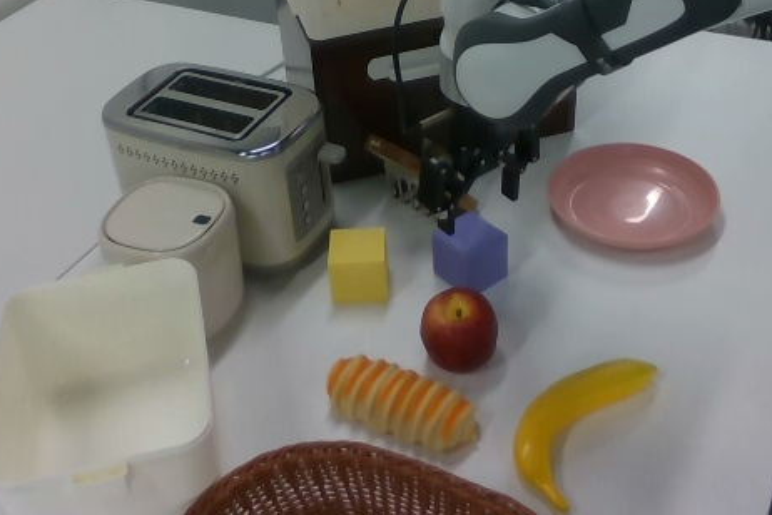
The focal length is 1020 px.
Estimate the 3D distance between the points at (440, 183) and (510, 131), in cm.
8.7
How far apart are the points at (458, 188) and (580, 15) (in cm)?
33.0
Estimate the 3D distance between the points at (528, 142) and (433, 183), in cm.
12.9
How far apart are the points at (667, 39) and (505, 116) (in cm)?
15.4
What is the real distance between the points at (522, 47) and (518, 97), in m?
0.043
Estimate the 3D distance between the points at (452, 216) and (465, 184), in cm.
4.3
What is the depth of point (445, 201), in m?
1.050
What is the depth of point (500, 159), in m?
1.066
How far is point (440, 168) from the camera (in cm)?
101.1
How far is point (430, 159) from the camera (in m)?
1.023
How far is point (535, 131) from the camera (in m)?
1.078
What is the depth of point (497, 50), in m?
0.807
